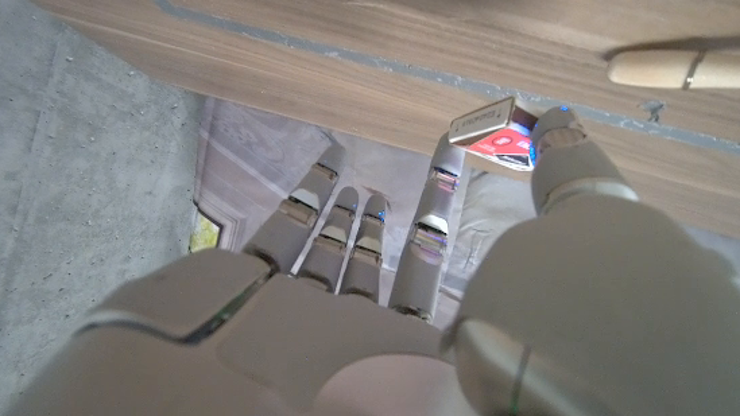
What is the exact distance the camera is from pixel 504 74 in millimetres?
236

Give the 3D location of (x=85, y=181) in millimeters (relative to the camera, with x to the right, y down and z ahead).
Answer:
(-433, -36, 474)

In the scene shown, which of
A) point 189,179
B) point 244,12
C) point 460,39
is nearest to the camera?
point 460,39

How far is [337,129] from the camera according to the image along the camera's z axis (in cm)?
52.0

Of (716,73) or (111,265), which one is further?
(111,265)

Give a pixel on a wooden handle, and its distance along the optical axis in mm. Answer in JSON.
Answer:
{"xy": [704, 67], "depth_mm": 154}

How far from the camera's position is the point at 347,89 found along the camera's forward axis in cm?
35.1

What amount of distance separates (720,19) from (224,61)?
0.419 m

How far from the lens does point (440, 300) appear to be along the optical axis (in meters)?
0.488

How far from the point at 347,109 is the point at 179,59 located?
0.227 m

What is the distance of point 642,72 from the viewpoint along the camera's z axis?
0.171m

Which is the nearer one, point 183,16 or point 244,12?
point 244,12

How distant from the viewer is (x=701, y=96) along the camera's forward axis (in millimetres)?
194

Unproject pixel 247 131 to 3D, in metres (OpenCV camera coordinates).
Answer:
(-0.218, -0.125, 0.551)

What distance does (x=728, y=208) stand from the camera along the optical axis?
0.356 m

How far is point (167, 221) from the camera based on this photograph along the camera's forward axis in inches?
25.93

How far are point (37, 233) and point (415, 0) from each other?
55.9 cm

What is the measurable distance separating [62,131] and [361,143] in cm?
41.8
